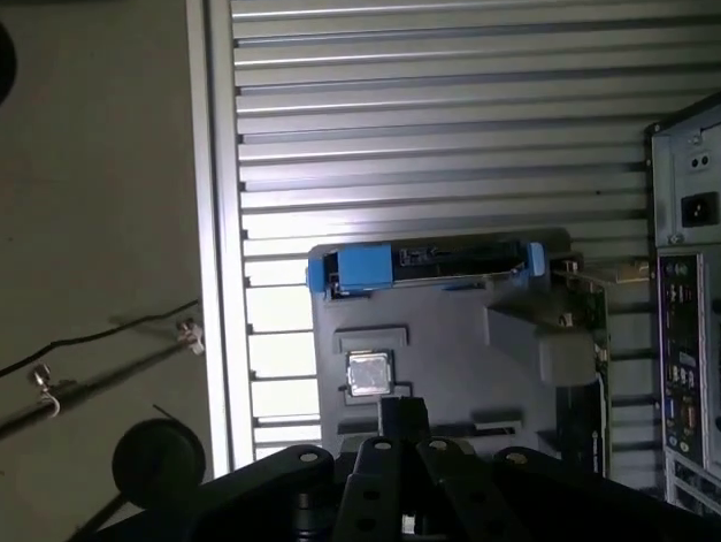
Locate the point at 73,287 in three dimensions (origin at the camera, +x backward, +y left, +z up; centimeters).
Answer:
(-120.8, 76.8, -4.3)

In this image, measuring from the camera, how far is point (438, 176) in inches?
14.93

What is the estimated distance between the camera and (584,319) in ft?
1.045

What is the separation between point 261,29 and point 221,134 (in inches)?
3.66

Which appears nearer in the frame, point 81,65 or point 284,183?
point 284,183

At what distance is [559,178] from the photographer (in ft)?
1.242

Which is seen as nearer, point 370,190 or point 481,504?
point 481,504

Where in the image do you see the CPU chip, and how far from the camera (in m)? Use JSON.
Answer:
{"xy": [370, 371], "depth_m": 0.363}

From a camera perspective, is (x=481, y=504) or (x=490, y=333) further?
(x=490, y=333)

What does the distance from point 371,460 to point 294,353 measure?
11.01 inches

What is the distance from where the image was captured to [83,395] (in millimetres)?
507

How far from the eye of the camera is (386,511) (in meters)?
0.086

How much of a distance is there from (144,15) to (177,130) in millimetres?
317

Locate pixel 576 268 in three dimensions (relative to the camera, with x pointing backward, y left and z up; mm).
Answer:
(-315, -151, 2)

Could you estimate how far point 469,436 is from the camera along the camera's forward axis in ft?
1.218

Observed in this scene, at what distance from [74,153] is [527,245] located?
1.324m

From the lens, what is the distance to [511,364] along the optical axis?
372 millimetres

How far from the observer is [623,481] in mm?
381

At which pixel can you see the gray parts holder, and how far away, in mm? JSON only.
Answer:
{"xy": [455, 329], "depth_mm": 373}
